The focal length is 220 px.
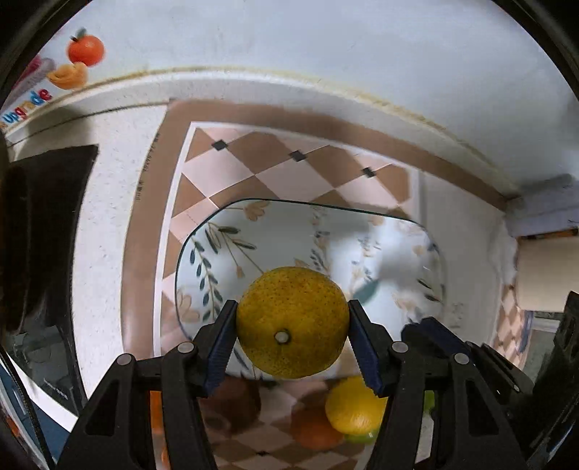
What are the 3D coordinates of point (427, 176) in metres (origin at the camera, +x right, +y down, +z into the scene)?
(0.183, -0.091, 0.245)

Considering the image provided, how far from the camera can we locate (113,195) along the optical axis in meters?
0.181

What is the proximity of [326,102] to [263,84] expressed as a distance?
70 millimetres

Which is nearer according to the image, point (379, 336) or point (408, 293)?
point (379, 336)

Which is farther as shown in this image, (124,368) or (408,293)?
(408,293)

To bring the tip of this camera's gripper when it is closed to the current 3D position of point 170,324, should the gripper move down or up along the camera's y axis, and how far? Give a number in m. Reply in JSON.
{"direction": "down", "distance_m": 0.043}

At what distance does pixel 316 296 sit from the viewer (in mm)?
94

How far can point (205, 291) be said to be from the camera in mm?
179

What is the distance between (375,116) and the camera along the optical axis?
0.683 feet

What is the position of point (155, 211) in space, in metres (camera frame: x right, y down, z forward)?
(-0.133, -0.033, 0.188)

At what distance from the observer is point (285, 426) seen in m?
0.190

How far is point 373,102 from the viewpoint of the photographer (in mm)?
192

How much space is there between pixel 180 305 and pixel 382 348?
154 mm

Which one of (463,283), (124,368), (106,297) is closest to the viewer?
(124,368)

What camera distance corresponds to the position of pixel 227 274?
0.615 feet

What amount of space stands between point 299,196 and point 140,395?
0.657 ft

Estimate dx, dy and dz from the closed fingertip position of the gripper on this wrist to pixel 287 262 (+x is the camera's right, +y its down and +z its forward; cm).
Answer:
(-0.2, -1.9, 6.8)

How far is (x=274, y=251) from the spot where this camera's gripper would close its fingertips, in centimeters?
7.4

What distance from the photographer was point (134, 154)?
0.615 feet

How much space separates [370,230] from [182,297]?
18.1 cm

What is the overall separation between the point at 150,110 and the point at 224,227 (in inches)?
7.48

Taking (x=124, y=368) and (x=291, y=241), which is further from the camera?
(x=291, y=241)

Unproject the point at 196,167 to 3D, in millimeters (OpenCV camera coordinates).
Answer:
(-95, -78, 198)

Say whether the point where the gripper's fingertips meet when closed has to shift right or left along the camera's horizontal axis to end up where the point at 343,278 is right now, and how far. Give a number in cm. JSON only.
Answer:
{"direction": "right", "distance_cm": 5.0}

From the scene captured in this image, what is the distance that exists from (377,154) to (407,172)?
0.046 m

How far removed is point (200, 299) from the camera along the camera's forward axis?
0.175 m

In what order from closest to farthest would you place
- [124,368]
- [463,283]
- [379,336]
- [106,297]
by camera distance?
[124,368] < [379,336] < [106,297] < [463,283]
